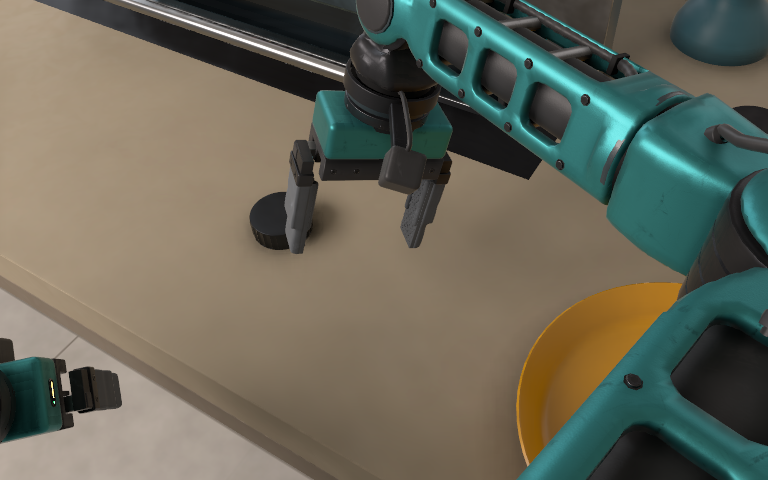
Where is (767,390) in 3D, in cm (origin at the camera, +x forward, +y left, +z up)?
(23.0, -12.4, -4.9)

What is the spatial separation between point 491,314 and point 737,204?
363mm

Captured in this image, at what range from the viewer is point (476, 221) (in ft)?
2.33

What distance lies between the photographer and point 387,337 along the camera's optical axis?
625mm

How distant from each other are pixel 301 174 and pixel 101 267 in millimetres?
284

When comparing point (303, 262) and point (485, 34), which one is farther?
point (303, 262)

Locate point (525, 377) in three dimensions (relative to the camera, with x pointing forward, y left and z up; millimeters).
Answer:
(547, -109, -106)

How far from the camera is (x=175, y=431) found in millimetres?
1409

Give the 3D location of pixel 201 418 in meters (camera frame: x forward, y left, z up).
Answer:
(1.424, 0.366, -0.358)

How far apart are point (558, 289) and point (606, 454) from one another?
1.497 ft

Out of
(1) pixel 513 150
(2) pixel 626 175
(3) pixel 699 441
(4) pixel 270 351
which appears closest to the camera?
(3) pixel 699 441

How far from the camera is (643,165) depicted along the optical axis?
32.4 cm

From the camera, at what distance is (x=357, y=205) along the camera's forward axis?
734mm

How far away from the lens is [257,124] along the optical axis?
82.9 centimetres

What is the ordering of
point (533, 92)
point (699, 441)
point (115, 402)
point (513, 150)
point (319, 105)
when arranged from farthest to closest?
1. point (513, 150)
2. point (115, 402)
3. point (319, 105)
4. point (533, 92)
5. point (699, 441)

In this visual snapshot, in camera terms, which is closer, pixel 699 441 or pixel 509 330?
pixel 699 441

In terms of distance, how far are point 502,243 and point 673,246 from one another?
0.36m

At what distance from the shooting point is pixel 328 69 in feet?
2.56

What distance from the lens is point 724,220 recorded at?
284 millimetres

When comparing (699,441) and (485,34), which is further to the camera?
(485,34)

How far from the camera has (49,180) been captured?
2.573ft

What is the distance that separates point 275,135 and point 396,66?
0.37 m

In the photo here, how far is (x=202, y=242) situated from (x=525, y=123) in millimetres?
419
